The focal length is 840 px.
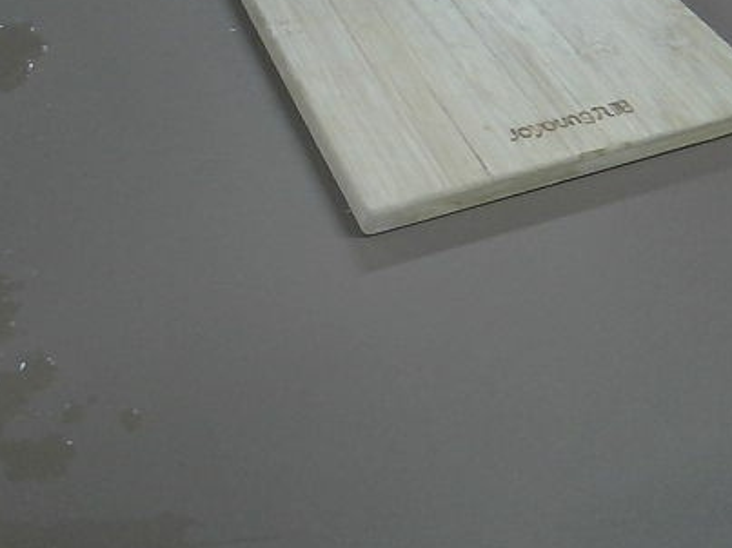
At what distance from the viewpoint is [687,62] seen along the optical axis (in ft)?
1.485

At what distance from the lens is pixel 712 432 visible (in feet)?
1.093

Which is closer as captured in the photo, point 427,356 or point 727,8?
point 427,356

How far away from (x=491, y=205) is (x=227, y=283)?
13.2 cm

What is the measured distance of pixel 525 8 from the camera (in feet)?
1.572

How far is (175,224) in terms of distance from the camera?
1.279 feet

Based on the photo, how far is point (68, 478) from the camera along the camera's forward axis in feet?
1.021

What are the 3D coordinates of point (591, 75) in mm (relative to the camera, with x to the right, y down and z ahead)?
(119, -106, 442)

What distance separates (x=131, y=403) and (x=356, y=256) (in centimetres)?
11.7

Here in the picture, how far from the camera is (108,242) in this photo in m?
0.381

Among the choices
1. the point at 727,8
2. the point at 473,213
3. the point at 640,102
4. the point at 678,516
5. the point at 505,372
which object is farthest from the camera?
the point at 727,8

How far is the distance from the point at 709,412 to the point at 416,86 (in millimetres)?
211

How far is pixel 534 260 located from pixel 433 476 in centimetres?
11.8

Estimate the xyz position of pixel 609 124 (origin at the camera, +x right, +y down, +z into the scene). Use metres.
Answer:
(0.122, -0.075, 0.419)

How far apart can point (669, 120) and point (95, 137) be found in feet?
0.955

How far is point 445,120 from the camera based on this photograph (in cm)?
41.6

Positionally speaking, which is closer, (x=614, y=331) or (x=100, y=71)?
(x=614, y=331)

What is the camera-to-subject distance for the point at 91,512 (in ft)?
0.996

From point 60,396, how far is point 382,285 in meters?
0.140

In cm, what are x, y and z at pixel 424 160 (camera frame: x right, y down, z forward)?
(2.8, -5.4, 39.7)

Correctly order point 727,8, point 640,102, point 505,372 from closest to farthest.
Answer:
point 505,372
point 640,102
point 727,8

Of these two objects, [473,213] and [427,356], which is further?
[473,213]

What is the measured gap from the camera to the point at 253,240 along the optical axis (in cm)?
38.5
